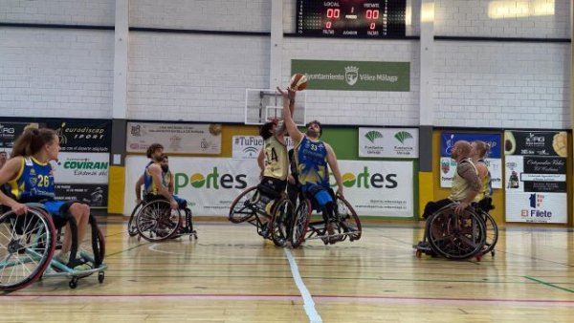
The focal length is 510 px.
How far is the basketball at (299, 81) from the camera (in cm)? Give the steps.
Edges: (298, 72), (298, 90)
Physical span ≈ 19.4 cm
Apparent span = 90 - 72 = 18 px
Distance = focal length * physical span / apparent span = 510 * 19.4 / 18 = 549.7 cm
